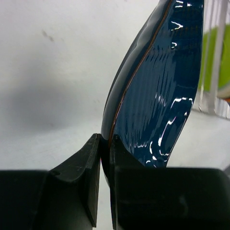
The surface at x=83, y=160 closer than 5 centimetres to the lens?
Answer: No
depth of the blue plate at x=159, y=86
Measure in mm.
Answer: 190 millimetres from the camera.
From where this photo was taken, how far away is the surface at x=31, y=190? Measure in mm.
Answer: The surface at x=31, y=190 sits about 33 millimetres away.
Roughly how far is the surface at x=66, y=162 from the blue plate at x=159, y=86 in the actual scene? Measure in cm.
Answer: 13.2 centimetres or so.
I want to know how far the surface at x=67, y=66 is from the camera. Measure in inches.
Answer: Its depth is about 12.0 inches.
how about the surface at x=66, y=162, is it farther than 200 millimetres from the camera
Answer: No
